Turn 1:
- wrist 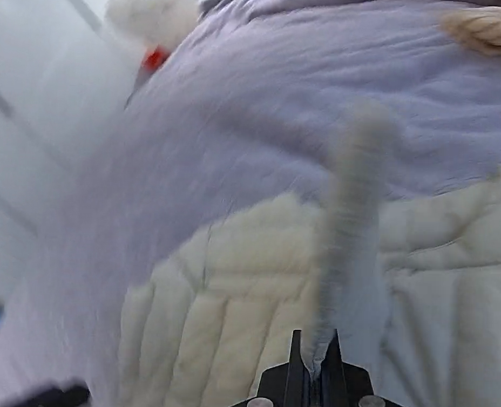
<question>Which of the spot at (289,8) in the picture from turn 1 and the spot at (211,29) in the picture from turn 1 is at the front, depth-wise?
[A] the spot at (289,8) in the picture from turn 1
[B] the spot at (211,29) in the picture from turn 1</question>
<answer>A</answer>
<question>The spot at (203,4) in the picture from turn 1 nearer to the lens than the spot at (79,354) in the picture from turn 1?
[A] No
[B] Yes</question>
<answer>A</answer>
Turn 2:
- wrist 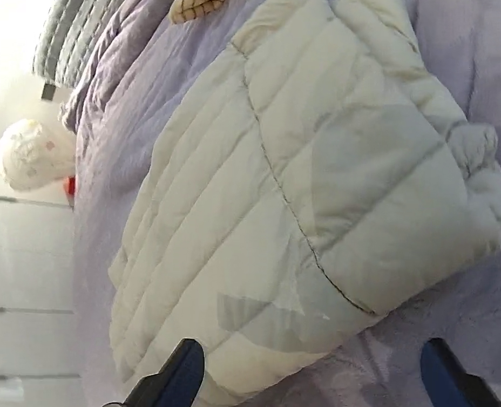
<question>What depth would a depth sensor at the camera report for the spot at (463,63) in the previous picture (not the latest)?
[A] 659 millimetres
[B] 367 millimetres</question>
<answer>B</answer>
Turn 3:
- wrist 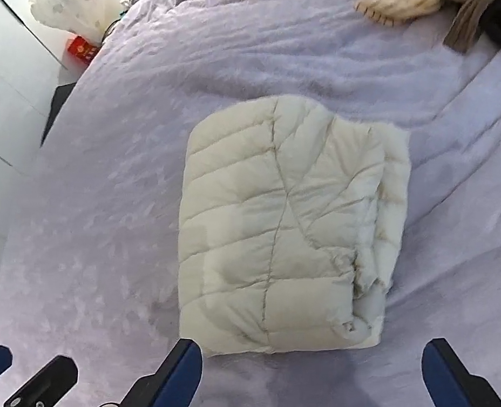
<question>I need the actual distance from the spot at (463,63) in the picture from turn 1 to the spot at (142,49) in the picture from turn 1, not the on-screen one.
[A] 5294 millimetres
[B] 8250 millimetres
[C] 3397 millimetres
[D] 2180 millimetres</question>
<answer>D</answer>
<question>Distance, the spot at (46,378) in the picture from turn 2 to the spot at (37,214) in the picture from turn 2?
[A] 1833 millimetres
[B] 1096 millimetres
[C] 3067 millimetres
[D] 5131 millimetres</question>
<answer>B</answer>
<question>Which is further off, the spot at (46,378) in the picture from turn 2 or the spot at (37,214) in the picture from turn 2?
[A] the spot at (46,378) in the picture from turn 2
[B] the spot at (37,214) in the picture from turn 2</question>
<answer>B</answer>
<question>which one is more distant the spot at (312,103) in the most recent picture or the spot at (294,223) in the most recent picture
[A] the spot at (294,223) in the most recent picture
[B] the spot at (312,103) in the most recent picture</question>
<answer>B</answer>
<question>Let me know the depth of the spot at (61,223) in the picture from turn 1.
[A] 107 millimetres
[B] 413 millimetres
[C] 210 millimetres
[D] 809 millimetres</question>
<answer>D</answer>
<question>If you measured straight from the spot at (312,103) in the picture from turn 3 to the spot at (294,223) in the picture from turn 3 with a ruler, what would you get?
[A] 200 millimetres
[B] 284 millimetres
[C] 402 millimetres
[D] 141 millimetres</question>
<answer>D</answer>
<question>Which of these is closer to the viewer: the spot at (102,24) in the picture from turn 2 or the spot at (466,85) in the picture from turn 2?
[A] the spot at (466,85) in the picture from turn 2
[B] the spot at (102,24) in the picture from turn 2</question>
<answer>A</answer>
